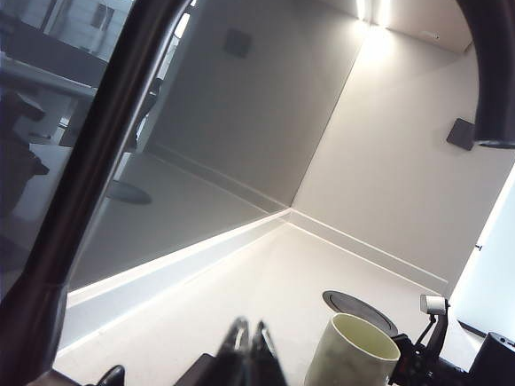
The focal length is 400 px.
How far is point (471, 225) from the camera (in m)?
1.30
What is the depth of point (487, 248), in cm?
362.4
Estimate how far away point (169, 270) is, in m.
0.56
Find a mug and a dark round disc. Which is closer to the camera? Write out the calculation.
Mug: at (357, 354), depth ~ 44.5 cm
Dark round disc: at (343, 303), depth ~ 84.0 cm
Compare the depths: 44.5 < 84.0
Closer: mug
